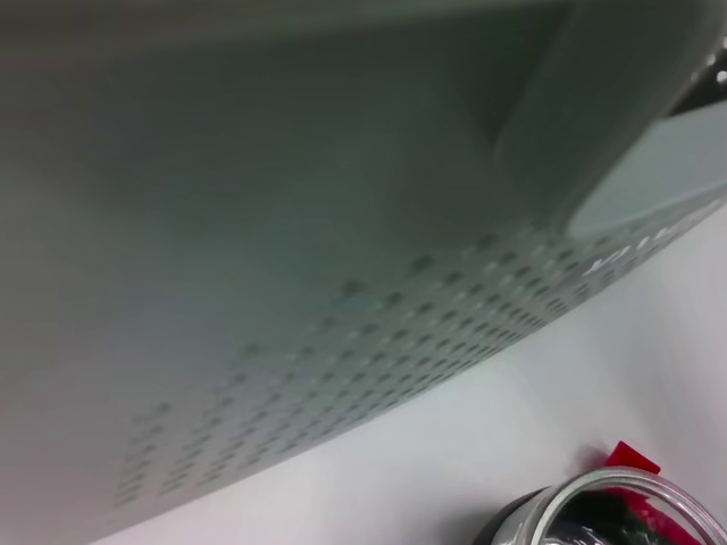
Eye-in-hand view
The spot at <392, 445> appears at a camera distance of 0.221 m.
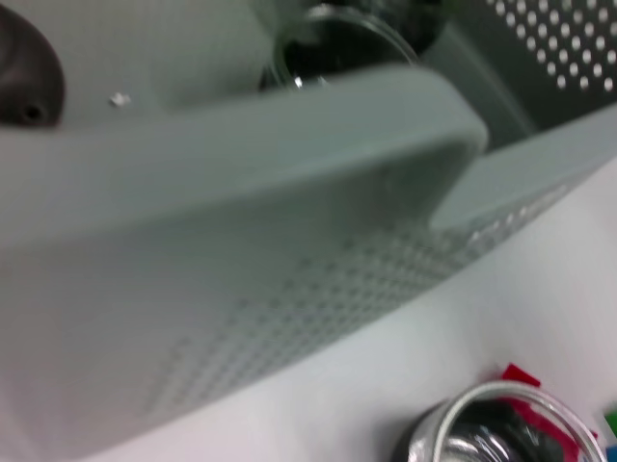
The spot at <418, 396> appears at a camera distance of 0.256 m.
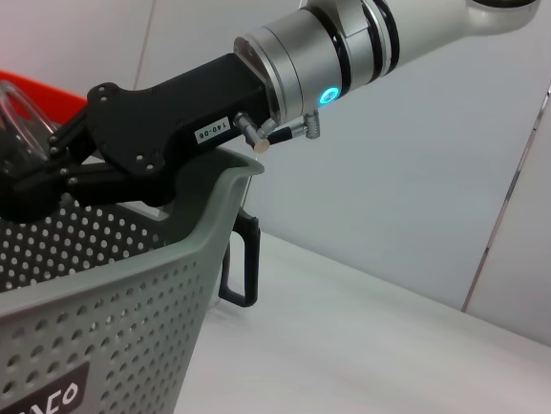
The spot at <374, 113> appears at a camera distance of 0.882 m.
